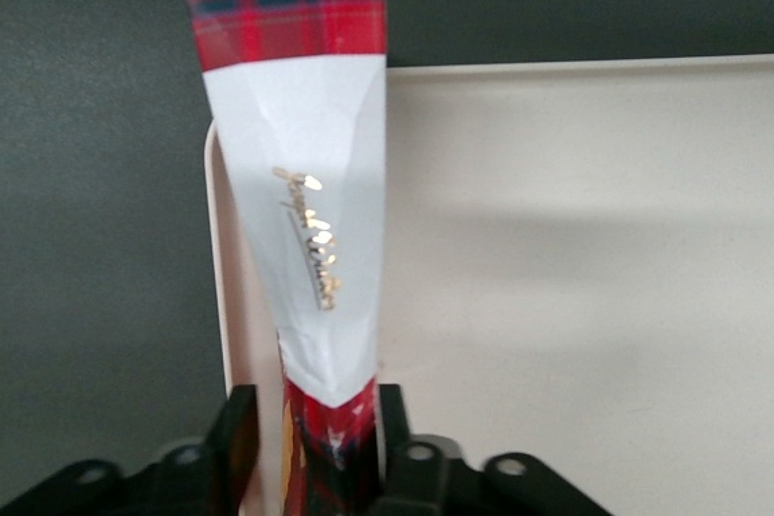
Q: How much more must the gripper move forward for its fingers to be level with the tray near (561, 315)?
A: Measured along the approach axis, the fingertips are short of the tray near (561, 315) by 0.080 meters.
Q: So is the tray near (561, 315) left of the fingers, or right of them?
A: The side of the gripper that the tray near (561, 315) is on is the right.
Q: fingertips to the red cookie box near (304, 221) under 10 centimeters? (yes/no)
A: yes
